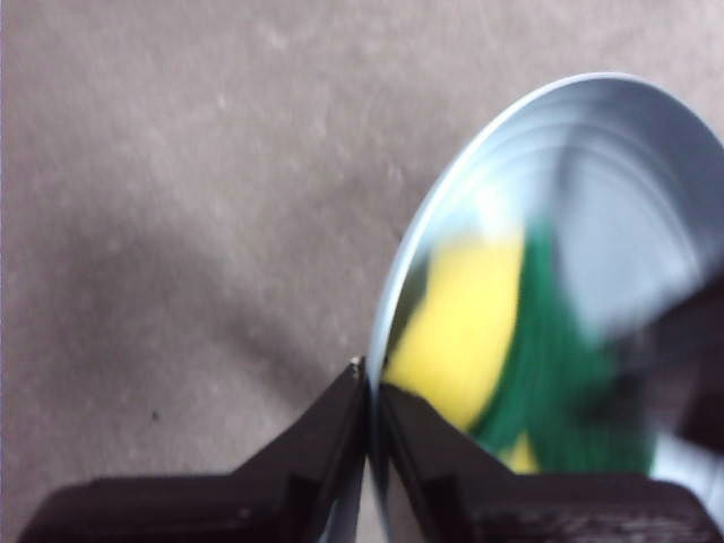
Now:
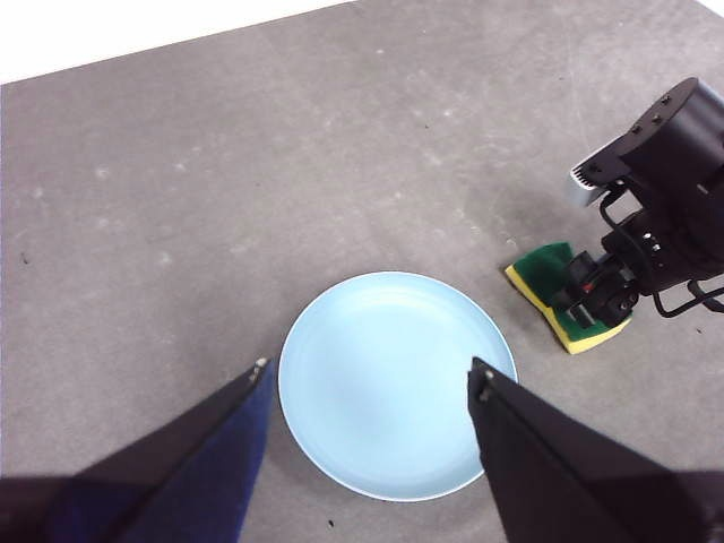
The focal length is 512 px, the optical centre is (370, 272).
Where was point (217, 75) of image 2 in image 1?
out of view
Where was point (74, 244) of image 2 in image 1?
out of view
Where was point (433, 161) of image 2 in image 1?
[274, 42]
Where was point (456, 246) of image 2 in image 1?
[317, 183]
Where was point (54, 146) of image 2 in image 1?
out of view
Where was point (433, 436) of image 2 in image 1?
hidden
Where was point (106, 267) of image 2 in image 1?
out of view
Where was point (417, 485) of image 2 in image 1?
out of view
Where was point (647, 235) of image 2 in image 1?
moved
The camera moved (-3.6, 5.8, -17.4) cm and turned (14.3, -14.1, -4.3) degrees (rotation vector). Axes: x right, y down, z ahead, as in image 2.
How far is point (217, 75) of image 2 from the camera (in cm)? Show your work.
Same point in image 1: out of view, so can't triangulate
Estimated depth ~ 67.3 cm
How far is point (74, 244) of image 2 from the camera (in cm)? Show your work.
Same point in image 1: out of view, so can't triangulate
Estimated depth ~ 50.9 cm
